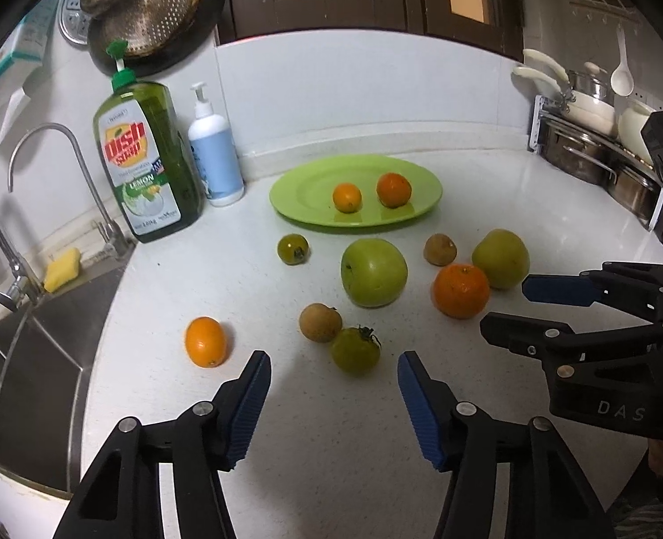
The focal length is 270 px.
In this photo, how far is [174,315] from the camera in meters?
0.217

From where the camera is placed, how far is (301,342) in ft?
0.609

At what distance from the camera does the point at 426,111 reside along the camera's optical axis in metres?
0.457

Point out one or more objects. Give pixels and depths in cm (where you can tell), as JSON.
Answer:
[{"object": "green dish soap bottle", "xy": [148, 162], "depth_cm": 26.3}, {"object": "small oval orange", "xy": [206, 341], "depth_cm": 16.1}, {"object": "sink", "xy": [35, 340]}, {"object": "white pump bottle", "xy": [216, 158], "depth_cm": 32.5}, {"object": "green plate", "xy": [293, 198], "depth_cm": 33.1}, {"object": "large green apple", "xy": [374, 272], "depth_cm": 17.7}]

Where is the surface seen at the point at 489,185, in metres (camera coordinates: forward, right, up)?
(0.364, 0.247, 0.135)

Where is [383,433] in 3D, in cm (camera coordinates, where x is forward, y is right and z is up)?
(13.1, 2.9, -9.1)

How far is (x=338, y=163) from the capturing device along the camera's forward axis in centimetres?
41.1

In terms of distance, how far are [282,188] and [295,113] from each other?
162 millimetres

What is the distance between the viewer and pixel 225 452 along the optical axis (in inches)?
2.31

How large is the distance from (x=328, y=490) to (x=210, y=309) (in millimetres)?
171

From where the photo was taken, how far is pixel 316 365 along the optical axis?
0.171 metres

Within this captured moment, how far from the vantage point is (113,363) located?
176mm

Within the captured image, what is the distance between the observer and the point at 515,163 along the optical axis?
1.502 feet

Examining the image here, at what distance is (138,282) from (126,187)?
127mm

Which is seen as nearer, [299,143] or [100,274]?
[100,274]

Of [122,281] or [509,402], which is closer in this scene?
[509,402]

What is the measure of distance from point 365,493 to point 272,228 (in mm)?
271

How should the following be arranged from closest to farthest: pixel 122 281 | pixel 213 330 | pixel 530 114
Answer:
pixel 213 330
pixel 122 281
pixel 530 114
